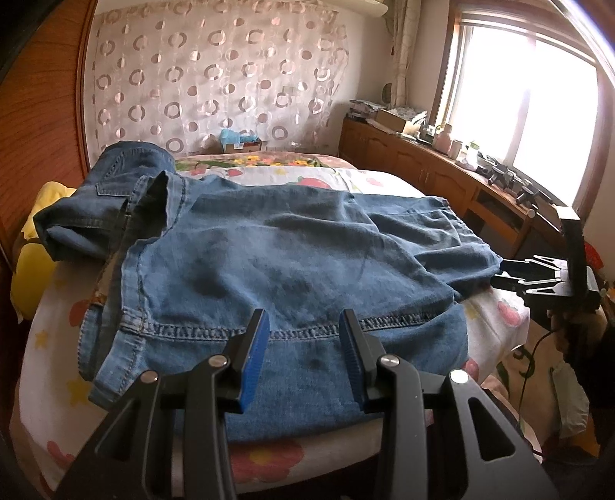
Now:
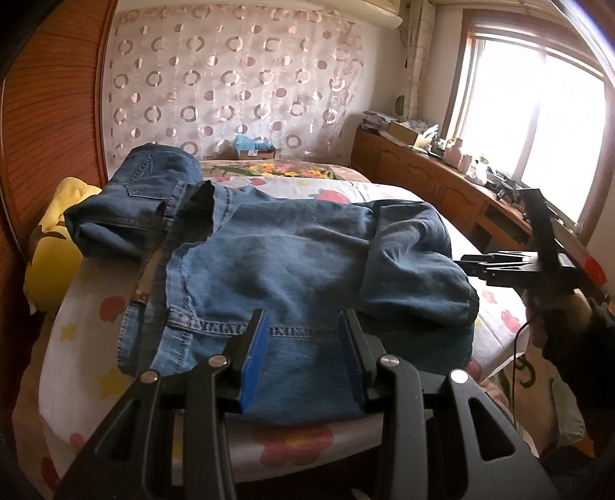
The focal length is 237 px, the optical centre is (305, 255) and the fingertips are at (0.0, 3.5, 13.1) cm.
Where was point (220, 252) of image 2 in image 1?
[181, 247]
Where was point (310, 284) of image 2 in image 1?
[278, 279]
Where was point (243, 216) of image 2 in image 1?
[207, 207]
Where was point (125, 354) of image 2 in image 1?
[84, 360]
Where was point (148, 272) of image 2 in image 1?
[107, 273]
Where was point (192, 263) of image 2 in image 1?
[151, 261]
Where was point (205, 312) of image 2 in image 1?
[161, 314]
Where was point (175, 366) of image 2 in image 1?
[124, 373]
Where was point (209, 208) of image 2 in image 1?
[163, 200]
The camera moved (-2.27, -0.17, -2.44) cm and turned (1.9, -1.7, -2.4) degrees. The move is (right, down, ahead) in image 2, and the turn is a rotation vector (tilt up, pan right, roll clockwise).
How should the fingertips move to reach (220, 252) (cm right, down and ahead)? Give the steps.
Same point in image 1: (181, 247)
Lens distortion: too large to triangulate
Depth by eye ~ 21.9 cm
Right of the camera ~ -8.2 cm
Down from the camera ~ -0.3 cm
From the fingertips = (right, down, depth) - fingertips = (-8.2, -0.3, 21.9) - (0.0, 3.5, 13.1) = (-8.2, -3.8, 8.8) cm
Between the fingers? no
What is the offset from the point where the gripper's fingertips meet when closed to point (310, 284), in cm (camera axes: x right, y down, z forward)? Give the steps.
Same point in image 1: (278, 279)
Lens distortion: small
With the camera's turn undone = (278, 279) rotated by (-1.9, 1.7, 2.4) degrees = (284, 286)
Parallax in x = 284 - 310 = -26 px
Pixels from centre = 284 - 305 = -21 px
Depth = (focal length * move right - pixels from centre * move ahead) / parallax = (237 * (-2.27) - (-21) * (-2.44)) / (-26) = (-537.99 - 51.24) / (-26) = -589.23 / (-26) = 22.7 cm
Right of the camera = (x - centre x) * depth / focal length = (310 - 305) * 22.7 / 237 = 0.5 cm
Down from the camera = (y - centre y) * depth / focal length = (284 - 255) * 22.7 / 237 = 2.8 cm
From the fingertips = (right, down, depth) - fingertips = (0.5, 2.8, 22.7) - (0.0, 3.5, 13.1) = (0.5, -0.7, 9.6) cm
Between the fingers? no
